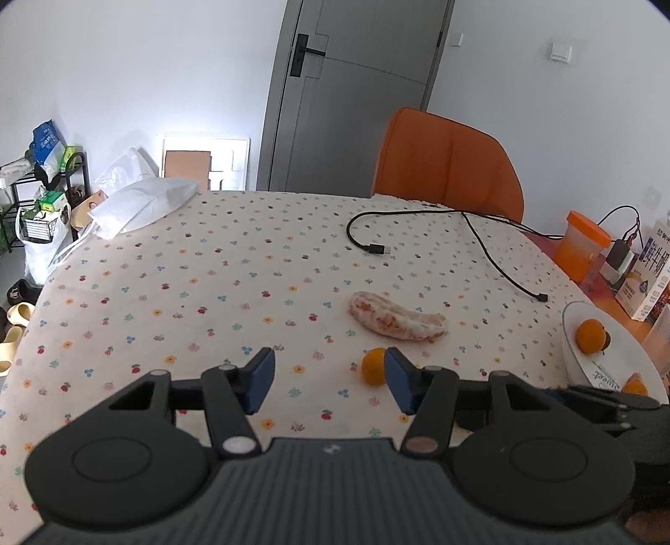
> Depth estimate for point [475, 283], please. Answer in millimetres. No need to be exact.
337 mm
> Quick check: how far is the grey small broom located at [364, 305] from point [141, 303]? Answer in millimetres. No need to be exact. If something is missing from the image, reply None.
None
> small orange visible?
yes
> What depth does the camera see point [495, 377] at? Answer in millimetres. No need to be exact.
88 mm
